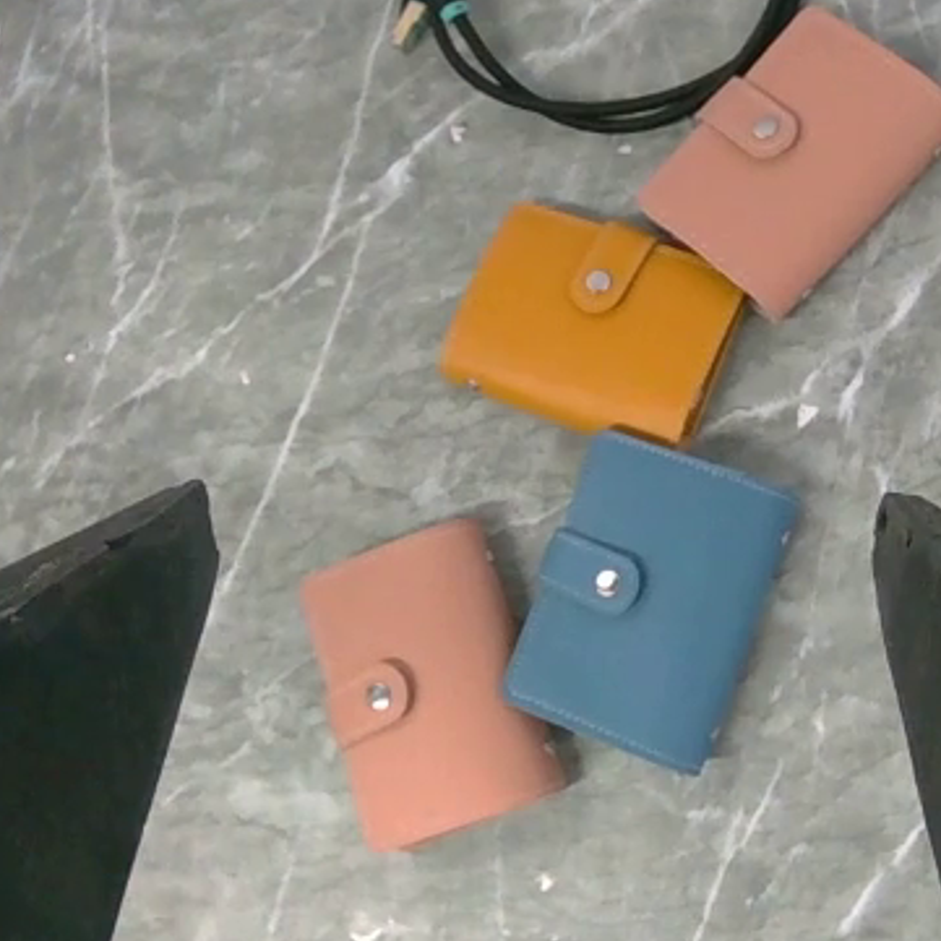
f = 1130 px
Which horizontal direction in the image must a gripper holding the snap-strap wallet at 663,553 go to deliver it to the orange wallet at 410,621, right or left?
left
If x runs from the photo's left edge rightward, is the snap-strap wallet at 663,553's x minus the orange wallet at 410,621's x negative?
no
